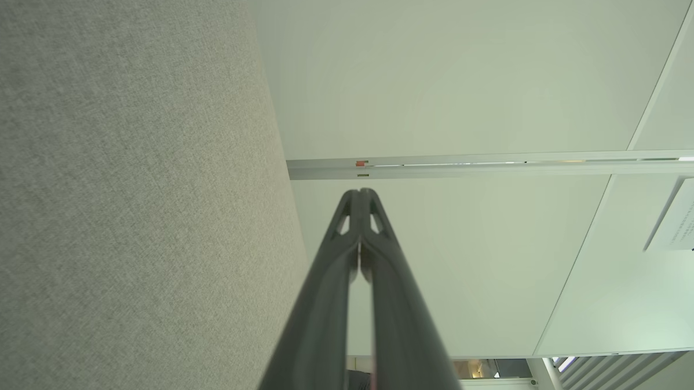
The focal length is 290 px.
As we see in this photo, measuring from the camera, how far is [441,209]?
0.855 metres

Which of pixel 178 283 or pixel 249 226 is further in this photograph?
pixel 249 226

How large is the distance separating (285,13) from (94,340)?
2.236ft

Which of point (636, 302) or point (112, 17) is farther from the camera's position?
point (636, 302)

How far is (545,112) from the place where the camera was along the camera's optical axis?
686 mm

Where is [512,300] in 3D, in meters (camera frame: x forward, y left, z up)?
(1.022, -0.599, -0.381)

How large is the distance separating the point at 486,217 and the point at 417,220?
0.205m

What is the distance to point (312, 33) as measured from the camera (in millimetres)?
641

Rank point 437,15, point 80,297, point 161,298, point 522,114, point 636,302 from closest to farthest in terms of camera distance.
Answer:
point 80,297 < point 161,298 < point 437,15 < point 522,114 < point 636,302

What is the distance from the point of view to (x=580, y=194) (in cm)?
79.2

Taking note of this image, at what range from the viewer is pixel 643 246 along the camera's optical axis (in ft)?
2.790

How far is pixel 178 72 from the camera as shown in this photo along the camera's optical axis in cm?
20.5

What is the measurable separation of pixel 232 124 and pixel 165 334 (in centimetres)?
18.9

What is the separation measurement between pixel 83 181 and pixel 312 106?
640 millimetres

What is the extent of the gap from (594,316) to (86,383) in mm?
1420

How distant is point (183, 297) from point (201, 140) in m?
0.125

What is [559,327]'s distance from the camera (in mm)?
1067

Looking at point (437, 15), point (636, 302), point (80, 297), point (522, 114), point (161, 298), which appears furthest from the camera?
point (636, 302)

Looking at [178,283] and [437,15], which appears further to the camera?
[437,15]

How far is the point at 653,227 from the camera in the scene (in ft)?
2.666

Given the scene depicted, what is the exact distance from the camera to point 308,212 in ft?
3.046

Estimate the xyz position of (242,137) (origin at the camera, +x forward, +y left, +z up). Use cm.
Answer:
(30.1, 11.2, 6.2)

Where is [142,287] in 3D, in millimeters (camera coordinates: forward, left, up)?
(183, 133, -61)
